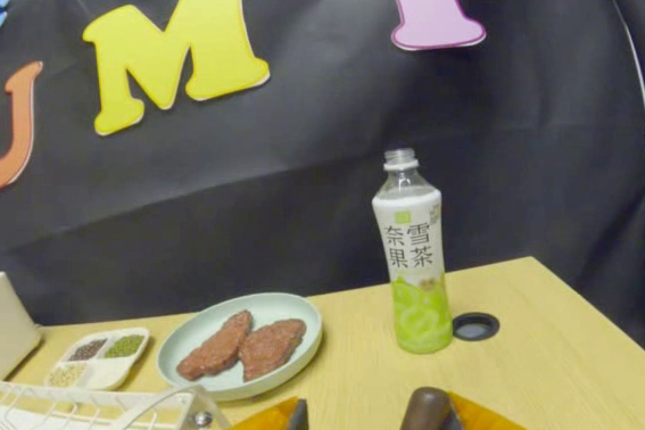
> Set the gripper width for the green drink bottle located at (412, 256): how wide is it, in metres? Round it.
Probably around 0.05 metres.
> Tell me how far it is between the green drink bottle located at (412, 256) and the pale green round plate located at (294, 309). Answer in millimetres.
roughly 218 millimetres
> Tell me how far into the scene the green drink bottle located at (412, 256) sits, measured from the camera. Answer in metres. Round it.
Somewhere near 0.31 metres.
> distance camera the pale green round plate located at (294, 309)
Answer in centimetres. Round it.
Somewhere near 46 centimetres.
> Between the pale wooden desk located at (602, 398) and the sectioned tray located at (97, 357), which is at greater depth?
The sectioned tray, by depth.
